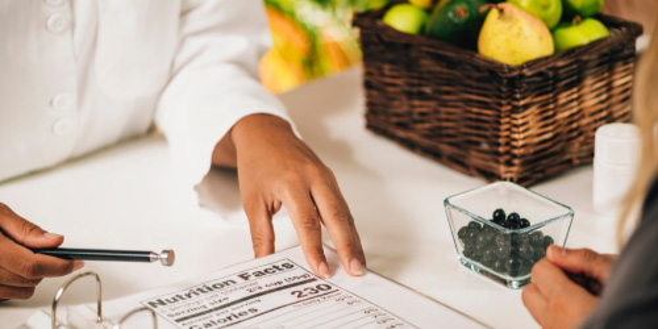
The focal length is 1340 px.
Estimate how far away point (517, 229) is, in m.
1.214
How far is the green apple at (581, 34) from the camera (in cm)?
138.2
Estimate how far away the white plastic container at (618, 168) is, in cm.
130.3
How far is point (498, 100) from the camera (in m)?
1.386
